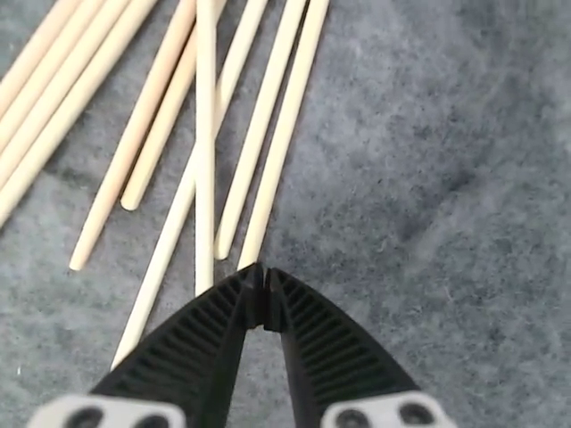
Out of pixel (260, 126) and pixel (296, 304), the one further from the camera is pixel (260, 126).
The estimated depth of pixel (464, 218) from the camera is 0.14 m.
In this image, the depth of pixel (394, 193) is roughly 0.14 m.
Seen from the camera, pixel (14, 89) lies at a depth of 0.13 m.
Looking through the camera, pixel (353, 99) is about 0.14 m away.
